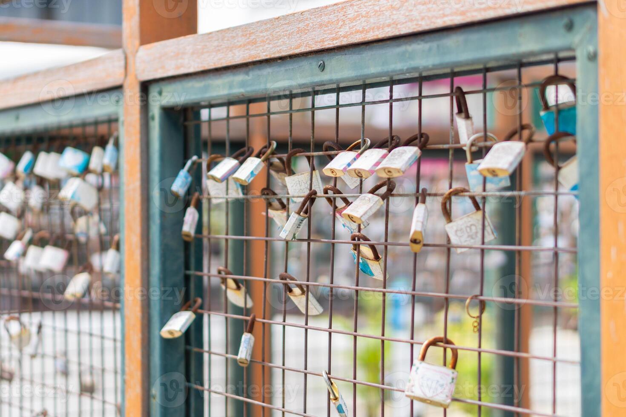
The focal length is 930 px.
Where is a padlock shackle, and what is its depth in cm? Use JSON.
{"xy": [436, 342], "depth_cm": 96.9}
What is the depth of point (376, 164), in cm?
98.8
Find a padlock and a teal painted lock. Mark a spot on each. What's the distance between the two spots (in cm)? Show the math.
Padlock: at (432, 378), depth ≈ 94.2 cm
Teal painted lock: at (561, 109), depth ≈ 91.3 cm
Gap across the image ≈ 29.7 cm
Depth gap = 94.2 − 91.3 = 2.9 cm
Total distance = √(gap across the image² + depth gap²) = √(29.7² + 2.9²) = 29.8 cm
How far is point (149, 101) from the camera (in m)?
1.26
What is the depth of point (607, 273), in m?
0.83
